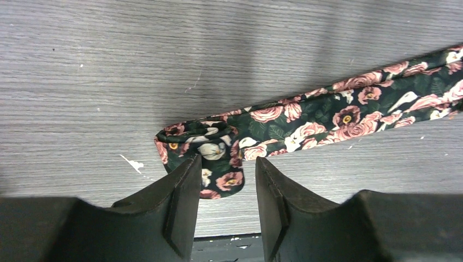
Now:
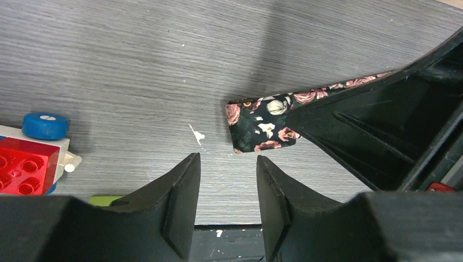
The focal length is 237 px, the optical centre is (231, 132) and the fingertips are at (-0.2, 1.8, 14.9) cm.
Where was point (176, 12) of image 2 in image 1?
[54, 22]
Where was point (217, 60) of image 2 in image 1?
[135, 78]
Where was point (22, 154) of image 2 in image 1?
out of view
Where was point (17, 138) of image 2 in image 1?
out of view
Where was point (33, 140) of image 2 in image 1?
out of view
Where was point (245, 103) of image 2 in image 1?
[171, 144]
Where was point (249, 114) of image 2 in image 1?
[178, 158]
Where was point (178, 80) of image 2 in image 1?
[90, 109]
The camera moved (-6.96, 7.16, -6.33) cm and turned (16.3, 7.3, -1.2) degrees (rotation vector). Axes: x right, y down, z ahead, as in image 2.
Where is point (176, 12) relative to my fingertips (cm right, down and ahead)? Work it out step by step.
In image 1: (54, 22)
Lens distortion: small
With the camera's turn undone = (54, 22) rotated by (-16.3, -7.3, 1.2) degrees = (23, 85)
Disparity in x = 23 - 176 = -153 px
Pixels from centre = 23 - 231 = -208 px
Depth = (focal length · move right - pixels from centre · move ahead) / disparity = (237 · (-6.96) - (-208) · (-6.33)) / (-153) = (-1649.52 - 1316.64) / (-153) = -2966.16 / (-153) = 19.4 cm
Right of the camera = (x - centre x) · depth / focal length = (176 - 231) · 19.4 / 237 = -4.5 cm
Down from the camera = (y - centre y) · depth / focal length = (12 - 132) · 19.4 / 237 = -9.8 cm
From the fingertips = (right, down, depth) - fingertips = (-4.5, -9.8, 19.4) - (-0.2, 1.8, 14.9) = (-4.3, -11.6, 4.5) cm
If I closed now, would that point be between the fingertips? no
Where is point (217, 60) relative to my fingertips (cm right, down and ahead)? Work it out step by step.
In image 1: (135, 78)
Lens distortion: small
With the camera's turn undone = (135, 78) rotated by (-16.3, -7.3, 1.2) degrees = (101, 143)
Disparity in x = 101 - 217 = -116 px
Pixels from centre = 101 - 231 = -130 px
Depth = (focal length · move right - pixels from centre · move ahead) / disparity = (237 · (-6.96) - (-130) · (-6.33)) / (-116) = (-1649.52 - 822.9) / (-116) = -2472.42 / (-116) = 21.3 cm
Right of the camera = (x - centre x) · depth / focal length = (217 - 231) · 21.3 / 237 = -1.3 cm
Down from the camera = (y - centre y) · depth / focal length = (60 - 132) · 21.3 / 237 = -6.5 cm
From the fingertips = (right, down, depth) - fingertips = (-1.3, -6.5, 21.3) - (-0.2, 1.8, 14.9) = (-1.1, -8.3, 6.4) cm
If I closed now, would that point be between the fingertips? no
